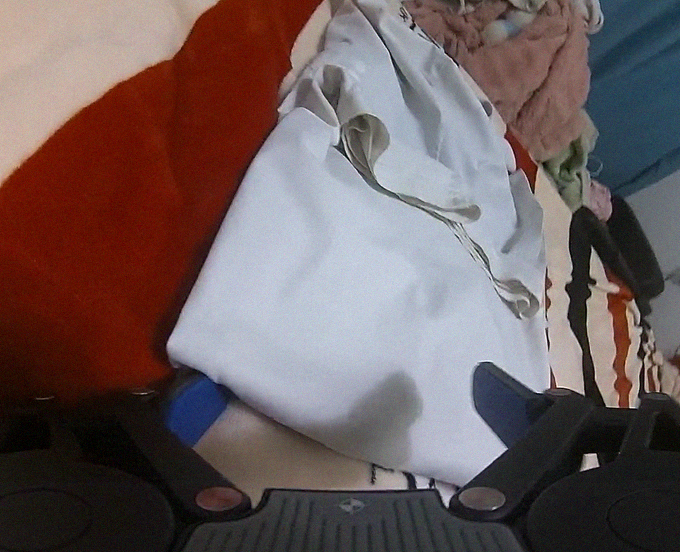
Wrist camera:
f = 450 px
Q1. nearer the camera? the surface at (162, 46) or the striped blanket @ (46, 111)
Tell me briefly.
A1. I'd say the striped blanket @ (46, 111).

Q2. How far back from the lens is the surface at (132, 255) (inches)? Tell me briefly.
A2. It's 5.5 inches away.

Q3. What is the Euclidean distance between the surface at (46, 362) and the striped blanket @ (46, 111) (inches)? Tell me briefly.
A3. roughly 3.4 inches

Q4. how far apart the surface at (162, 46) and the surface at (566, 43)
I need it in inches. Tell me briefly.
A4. I get 45.3 inches.

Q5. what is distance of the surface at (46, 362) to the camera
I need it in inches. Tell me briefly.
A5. Roughly 4.2 inches from the viewpoint.

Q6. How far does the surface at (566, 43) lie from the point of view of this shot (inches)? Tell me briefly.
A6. Around 37.7 inches.

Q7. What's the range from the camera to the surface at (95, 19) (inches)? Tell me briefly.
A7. Roughly 6.1 inches from the viewpoint.

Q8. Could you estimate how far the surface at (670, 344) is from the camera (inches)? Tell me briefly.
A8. 56.1 inches from the camera.

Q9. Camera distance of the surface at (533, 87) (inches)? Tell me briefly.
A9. Roughly 40.0 inches.

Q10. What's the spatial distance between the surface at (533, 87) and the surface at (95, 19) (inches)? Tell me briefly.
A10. I get 44.1 inches.

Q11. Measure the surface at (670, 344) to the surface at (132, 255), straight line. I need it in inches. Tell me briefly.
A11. 75.3 inches

